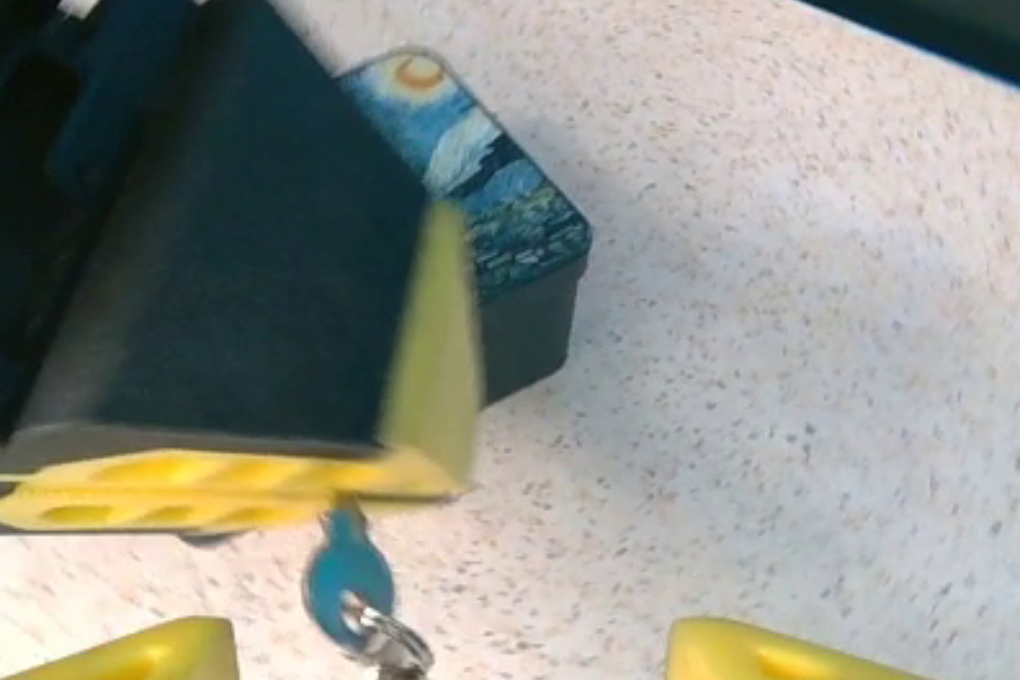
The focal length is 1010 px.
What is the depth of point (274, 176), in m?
0.109
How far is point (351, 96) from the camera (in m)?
0.120
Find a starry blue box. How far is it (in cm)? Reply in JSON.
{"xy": [526, 230], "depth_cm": 35.6}
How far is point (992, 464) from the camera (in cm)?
38.1
